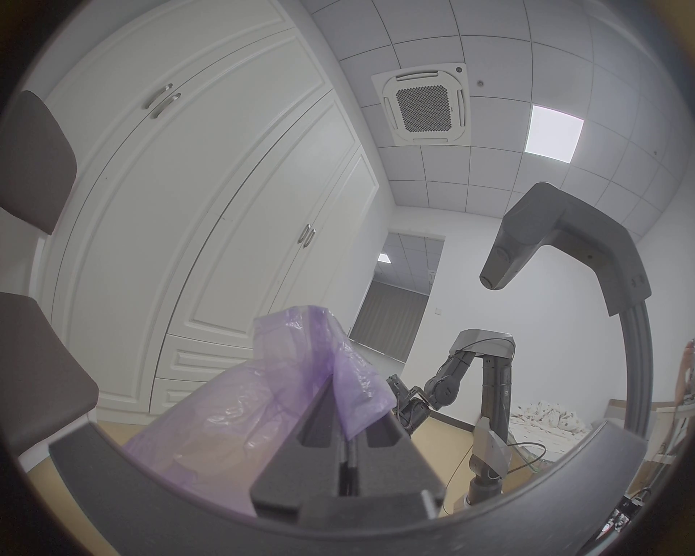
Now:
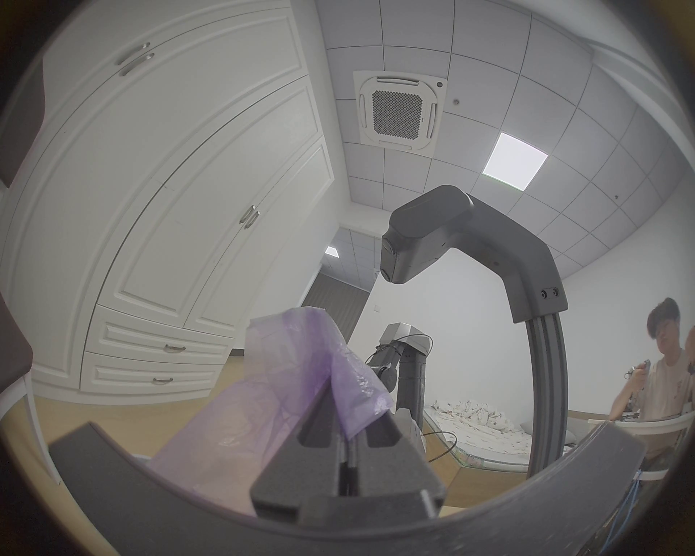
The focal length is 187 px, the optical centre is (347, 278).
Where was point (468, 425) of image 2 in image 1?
[539, 428]
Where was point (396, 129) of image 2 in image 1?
[428, 124]
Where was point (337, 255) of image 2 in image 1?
[388, 261]
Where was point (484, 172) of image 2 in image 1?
[527, 150]
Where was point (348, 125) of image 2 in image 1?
[379, 130]
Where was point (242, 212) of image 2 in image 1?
[299, 232]
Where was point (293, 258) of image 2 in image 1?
[348, 269]
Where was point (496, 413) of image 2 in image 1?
[567, 413]
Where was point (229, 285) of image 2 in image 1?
[294, 304]
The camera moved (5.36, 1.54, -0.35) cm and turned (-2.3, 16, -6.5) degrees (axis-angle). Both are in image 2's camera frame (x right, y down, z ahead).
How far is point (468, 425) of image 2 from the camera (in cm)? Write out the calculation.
Match in image 1: (539, 428)
Lens distortion: too large to triangulate
Depth: about 141.7 cm
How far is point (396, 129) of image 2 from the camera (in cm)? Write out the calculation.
Match in image 1: (428, 124)
Lens distortion: too large to triangulate
Depth: about 168.9 cm
